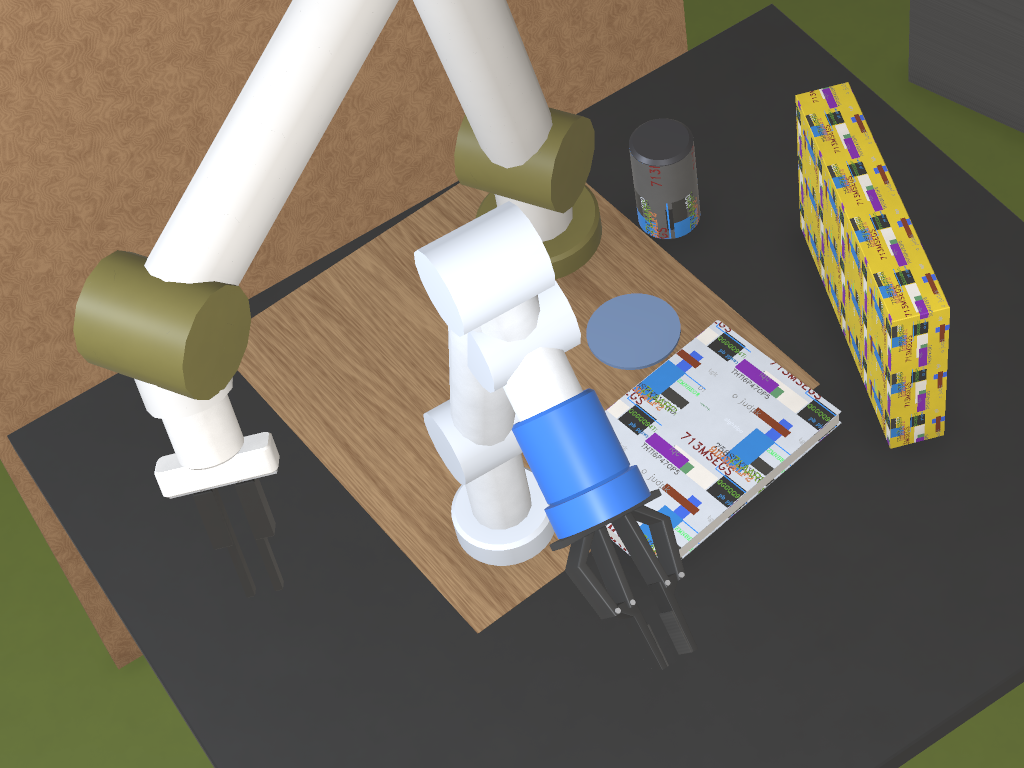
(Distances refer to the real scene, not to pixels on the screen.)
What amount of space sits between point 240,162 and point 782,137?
0.770 m

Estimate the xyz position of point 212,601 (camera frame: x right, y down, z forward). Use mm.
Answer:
(-288, 209, 2049)

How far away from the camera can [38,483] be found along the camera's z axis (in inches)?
85.22

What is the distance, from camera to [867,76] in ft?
11.231

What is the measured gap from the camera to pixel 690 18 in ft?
11.670

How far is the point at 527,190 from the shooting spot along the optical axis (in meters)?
2.132

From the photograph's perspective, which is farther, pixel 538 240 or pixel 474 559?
pixel 474 559

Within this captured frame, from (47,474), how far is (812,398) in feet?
2.542

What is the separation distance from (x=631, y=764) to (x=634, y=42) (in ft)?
3.627

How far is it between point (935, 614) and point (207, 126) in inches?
38.58

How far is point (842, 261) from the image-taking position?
2.055 meters

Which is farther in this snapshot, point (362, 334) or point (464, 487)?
point (362, 334)

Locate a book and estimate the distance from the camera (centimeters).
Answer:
[715,431], 206.8 centimeters

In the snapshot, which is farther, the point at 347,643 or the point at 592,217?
the point at 592,217

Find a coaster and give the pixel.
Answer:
[633,331]

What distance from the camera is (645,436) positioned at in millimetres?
2075

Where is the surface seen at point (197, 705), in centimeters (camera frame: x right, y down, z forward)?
(-29.2, 29.9, 198.2)

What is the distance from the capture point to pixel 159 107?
7.600ft

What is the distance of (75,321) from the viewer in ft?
5.798
